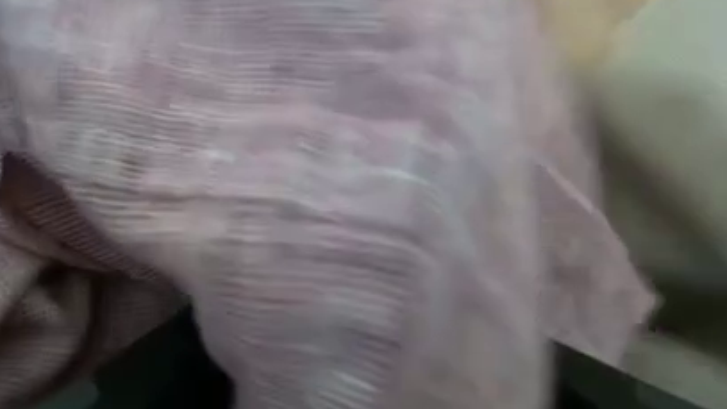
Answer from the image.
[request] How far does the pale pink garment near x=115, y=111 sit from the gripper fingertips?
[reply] The fingertips are 5.9 centimetres from the pale pink garment near x=115, y=111.
